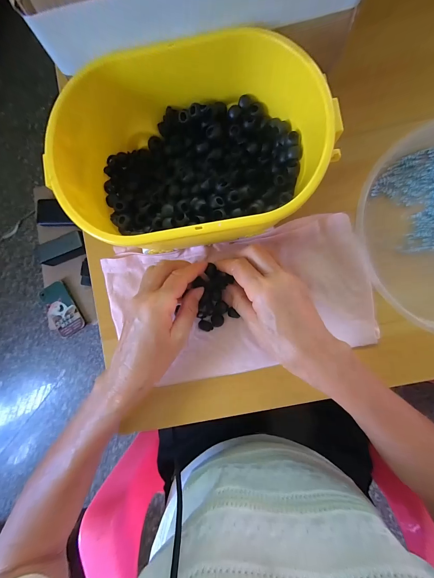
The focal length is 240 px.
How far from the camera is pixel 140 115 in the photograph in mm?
272

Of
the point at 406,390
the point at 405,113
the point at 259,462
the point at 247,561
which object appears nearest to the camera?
the point at 247,561

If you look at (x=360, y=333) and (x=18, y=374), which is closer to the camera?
(x=360, y=333)

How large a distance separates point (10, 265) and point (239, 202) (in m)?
1.044

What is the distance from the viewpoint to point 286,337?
0.211 m

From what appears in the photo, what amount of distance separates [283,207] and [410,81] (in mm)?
393

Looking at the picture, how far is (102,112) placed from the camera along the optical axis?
24.1 centimetres

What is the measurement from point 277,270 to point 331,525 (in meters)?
0.238

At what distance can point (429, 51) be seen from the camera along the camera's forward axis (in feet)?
1.129

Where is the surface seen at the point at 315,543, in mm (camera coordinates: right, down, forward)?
(84, 217, 207)

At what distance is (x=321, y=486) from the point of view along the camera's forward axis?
26.5 centimetres

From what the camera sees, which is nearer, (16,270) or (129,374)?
(129,374)

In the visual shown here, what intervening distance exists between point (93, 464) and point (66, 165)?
0.293m

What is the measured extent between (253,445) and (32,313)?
2.990 feet

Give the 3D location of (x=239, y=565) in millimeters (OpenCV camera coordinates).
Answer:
(18, 215, 189)

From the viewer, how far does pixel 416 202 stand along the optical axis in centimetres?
27.8

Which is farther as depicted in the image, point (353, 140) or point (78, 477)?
point (353, 140)

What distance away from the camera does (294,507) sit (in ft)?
0.799

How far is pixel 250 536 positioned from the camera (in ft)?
0.694

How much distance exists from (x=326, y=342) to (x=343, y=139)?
1.410 feet

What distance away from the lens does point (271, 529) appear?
0.724ft

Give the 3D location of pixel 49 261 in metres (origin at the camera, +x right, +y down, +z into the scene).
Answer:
(-0.469, -0.076, 0.680)

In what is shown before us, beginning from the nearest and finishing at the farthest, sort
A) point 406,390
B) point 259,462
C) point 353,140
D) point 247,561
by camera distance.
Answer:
point 247,561, point 259,462, point 353,140, point 406,390
